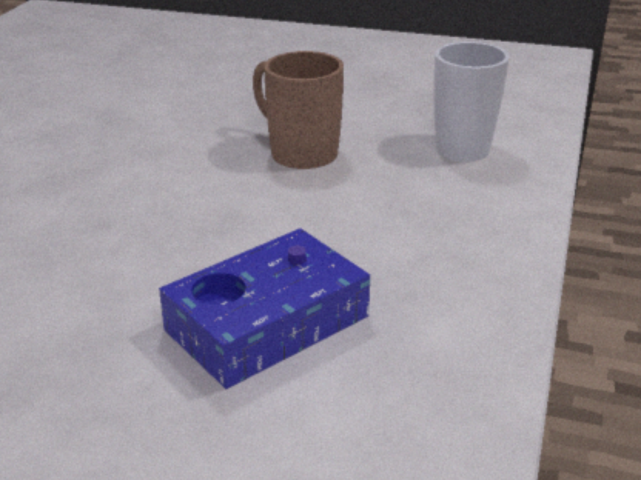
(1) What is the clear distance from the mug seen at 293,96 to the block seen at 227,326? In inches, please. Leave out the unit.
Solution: 7
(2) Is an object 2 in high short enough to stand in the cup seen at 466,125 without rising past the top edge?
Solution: yes
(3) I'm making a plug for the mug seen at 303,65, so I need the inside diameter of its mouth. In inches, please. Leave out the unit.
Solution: 3
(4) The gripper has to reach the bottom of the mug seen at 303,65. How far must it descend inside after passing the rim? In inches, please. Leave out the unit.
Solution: 4
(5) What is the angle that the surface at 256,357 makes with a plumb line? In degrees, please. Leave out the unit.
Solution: 0
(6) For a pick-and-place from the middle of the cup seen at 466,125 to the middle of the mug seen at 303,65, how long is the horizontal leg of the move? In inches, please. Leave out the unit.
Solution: 6
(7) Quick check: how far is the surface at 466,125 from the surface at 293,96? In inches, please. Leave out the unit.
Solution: 7
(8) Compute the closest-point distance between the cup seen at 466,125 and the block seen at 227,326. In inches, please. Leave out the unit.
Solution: 9
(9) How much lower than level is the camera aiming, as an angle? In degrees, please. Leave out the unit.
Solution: 33
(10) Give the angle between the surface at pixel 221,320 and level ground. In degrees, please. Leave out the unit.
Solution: 0
